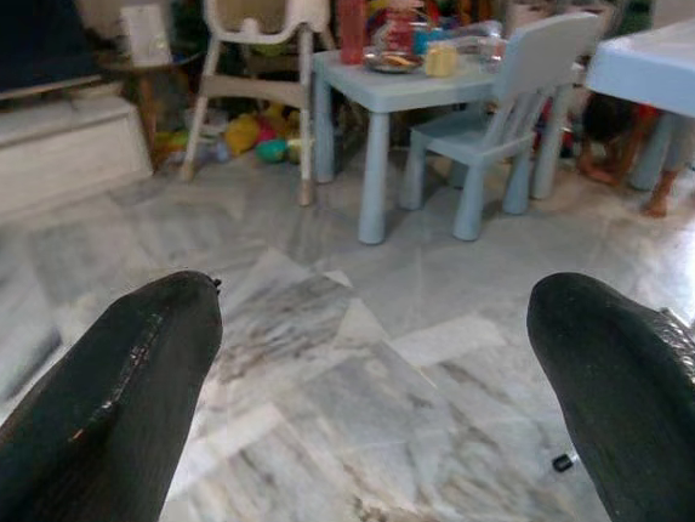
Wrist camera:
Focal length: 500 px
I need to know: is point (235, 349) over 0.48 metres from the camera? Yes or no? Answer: yes
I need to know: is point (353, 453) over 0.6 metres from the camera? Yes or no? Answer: yes
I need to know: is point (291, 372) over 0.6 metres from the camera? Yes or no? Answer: yes
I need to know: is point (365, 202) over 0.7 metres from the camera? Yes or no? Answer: yes
